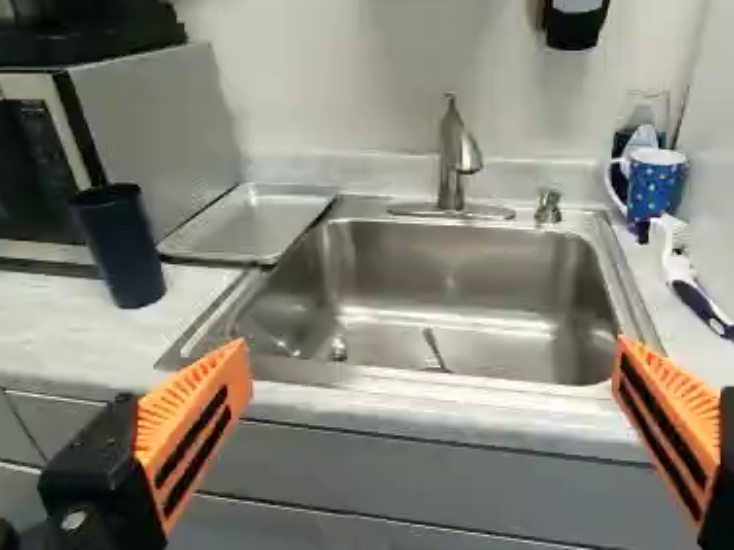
What is the distance between the camera and the tall dark-blue cup located at (121, 247) in inches?
Answer: 26.2 inches.
Is the distance from the camera to the point at (274, 469) greater than the distance to the shallow metal tray located at (251, 228)?
Answer: No.
how far away is the point at (66, 164) from the camera in this shot
I need it in inches.
Answer: 26.9 inches.
For this image, determine the depth of the point at (156, 449). I need it in inches.
Answer: 5.2 inches.
